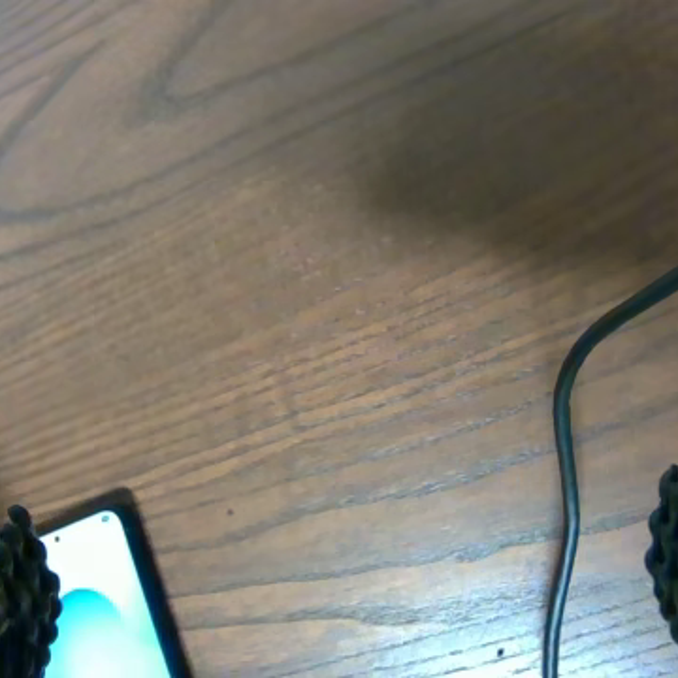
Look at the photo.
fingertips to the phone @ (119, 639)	8 in.
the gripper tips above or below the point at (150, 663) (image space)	Above.
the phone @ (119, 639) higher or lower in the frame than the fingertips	Lower.
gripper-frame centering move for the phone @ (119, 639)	Left: 3 in and down: 6 in.
